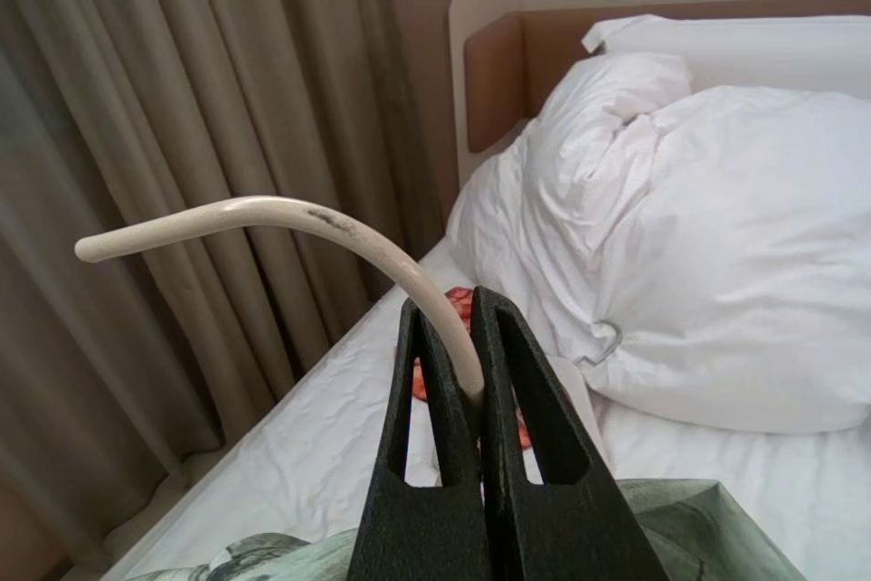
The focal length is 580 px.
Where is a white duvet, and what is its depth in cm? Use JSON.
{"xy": [730, 236], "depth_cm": 87.8}
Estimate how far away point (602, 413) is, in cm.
102.1
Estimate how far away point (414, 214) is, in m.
2.275
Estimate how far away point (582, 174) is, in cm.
99.7
